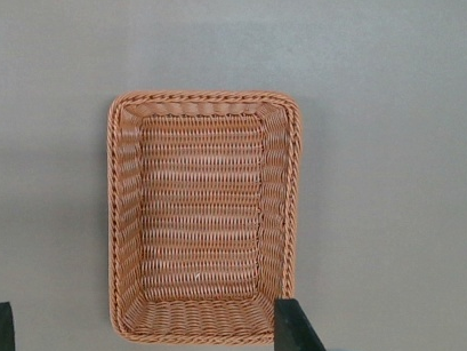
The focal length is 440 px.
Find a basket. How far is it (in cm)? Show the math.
Location: (202, 162)
Endpoints: (204, 92), (204, 343)
Span in the image = 343 − 92 = 251 px
Real span ≈ 33.3 cm
Distance from the camera = focal length × real span / span in the image = 440 × 33.3 / 251 = 58.4 cm
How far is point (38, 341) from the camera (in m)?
0.66
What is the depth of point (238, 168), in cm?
61.4
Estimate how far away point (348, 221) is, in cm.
62.3
